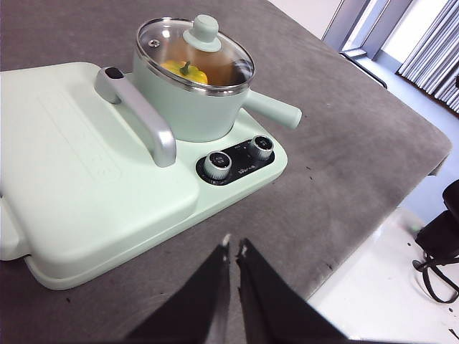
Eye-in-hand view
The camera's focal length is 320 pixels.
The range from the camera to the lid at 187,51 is 40.2 centimetres.
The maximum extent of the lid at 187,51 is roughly 14.7 centimetres.
